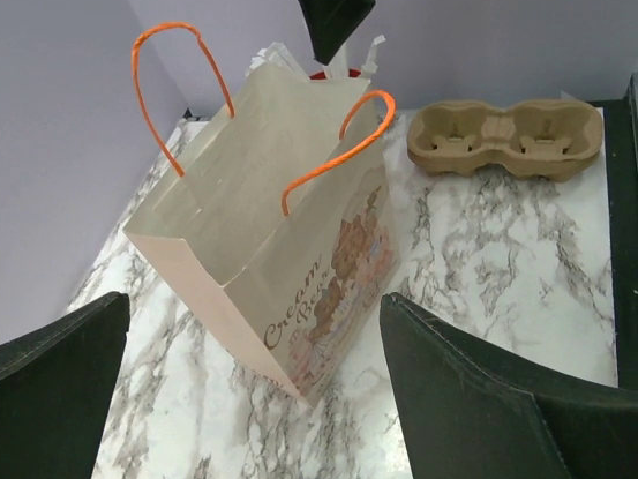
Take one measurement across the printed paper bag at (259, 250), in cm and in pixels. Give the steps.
Actual size ≈ 29.4 cm
Endpoints: (254, 369), (269, 63)
Apparent size = √((269 - 254)² + (369 - 63)²) = 306 px
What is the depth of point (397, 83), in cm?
73.0
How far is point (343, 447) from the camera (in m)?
0.46
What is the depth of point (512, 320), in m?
0.48
